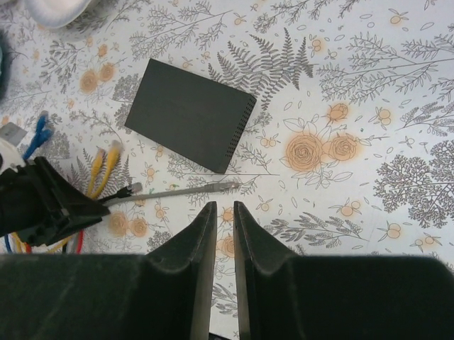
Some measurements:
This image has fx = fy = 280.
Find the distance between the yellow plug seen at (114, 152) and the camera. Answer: 42.1 cm
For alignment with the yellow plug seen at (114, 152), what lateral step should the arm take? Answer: 17.0 cm left
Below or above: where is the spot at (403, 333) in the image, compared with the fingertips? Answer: below
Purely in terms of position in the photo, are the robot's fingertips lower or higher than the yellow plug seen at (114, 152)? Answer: lower
